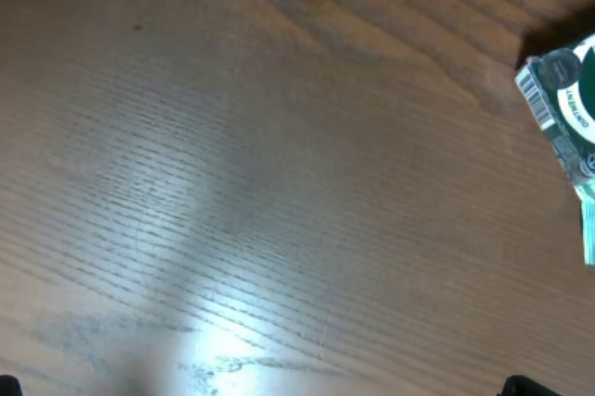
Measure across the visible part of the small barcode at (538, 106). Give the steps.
Actual size: about 2.9 cm
Edge pixels: (521, 71), (548, 126)
Size in the image = sqrt((548 - 521)^2 + (126 - 71)^2) = 61 px
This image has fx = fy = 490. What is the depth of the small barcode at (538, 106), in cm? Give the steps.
Distance = focal length * actual size / size in the image = 490 * 2.9 / 61 = 23.3 cm
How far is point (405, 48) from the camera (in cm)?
23.9
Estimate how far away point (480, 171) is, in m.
0.26
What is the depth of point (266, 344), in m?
0.31
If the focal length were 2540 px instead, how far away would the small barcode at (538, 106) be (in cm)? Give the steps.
Distance = focal length * actual size / size in the image = 2540 * 2.9 / 61 = 120.8 cm
